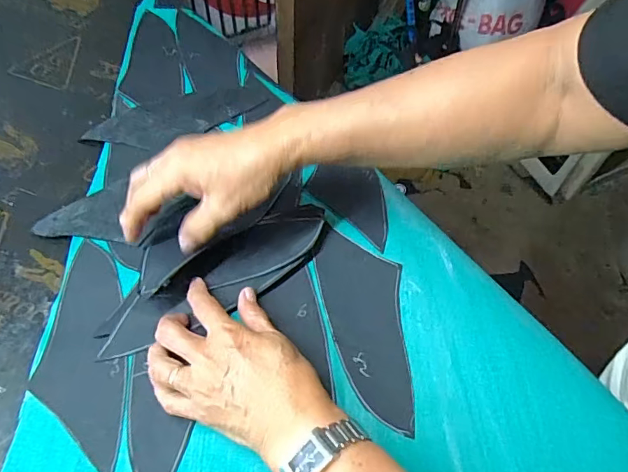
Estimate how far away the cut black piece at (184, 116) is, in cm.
51.2
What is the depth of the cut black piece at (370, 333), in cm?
39.7
